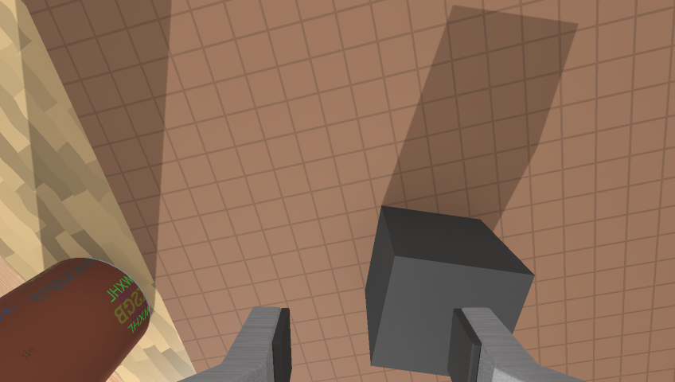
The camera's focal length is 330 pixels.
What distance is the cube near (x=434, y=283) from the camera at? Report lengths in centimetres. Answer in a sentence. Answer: It's about 12.6 centimetres away.
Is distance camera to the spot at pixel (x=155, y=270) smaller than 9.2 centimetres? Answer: no
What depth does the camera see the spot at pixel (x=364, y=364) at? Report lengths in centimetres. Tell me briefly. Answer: Approximately 20.7 centimetres.
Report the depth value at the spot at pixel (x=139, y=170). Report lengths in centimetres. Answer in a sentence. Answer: Its depth is about 17.2 centimetres.
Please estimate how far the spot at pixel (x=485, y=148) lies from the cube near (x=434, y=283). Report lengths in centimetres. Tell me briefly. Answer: Roughly 7.7 centimetres in a straight line.
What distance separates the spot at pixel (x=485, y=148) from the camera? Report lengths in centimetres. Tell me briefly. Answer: Close to 16.2 centimetres.
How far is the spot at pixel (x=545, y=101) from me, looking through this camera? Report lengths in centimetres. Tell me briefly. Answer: Maybe 15.4 centimetres.
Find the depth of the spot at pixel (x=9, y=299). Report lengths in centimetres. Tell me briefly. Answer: 14.9 centimetres from the camera.
